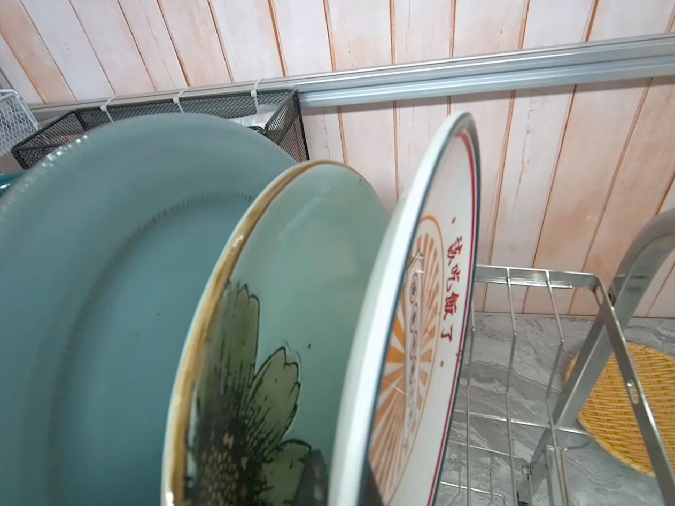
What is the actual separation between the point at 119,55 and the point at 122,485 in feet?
1.818

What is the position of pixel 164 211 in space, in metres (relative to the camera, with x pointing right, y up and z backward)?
(-0.061, 0.013, -0.127)

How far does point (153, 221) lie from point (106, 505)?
0.263 feet

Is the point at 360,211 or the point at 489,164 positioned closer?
the point at 360,211

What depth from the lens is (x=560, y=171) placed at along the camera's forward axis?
0.490 m

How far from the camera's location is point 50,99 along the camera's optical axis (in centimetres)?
54.9

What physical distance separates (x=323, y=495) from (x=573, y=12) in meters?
0.495

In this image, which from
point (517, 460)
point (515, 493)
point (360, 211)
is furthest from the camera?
point (517, 460)

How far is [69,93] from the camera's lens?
0.540 meters

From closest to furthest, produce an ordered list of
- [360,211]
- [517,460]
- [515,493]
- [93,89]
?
[360,211] < [515,493] < [517,460] < [93,89]

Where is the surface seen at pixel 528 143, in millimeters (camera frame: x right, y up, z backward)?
(250, 133, -476)

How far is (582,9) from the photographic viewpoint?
0.387 meters

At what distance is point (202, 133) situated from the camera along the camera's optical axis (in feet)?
0.446

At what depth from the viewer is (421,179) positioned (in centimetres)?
9.3

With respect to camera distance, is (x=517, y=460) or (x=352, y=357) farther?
(x=517, y=460)

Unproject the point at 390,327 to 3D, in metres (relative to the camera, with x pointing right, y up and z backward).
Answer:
(0.011, -0.015, -0.075)

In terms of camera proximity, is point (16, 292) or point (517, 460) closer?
point (16, 292)

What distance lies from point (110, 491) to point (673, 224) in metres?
0.232

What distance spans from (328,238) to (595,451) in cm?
50.7

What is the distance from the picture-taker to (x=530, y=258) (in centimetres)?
57.5

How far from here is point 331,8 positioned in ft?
1.397

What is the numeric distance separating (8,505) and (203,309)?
0.059 m

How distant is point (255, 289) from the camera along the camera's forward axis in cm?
10.3
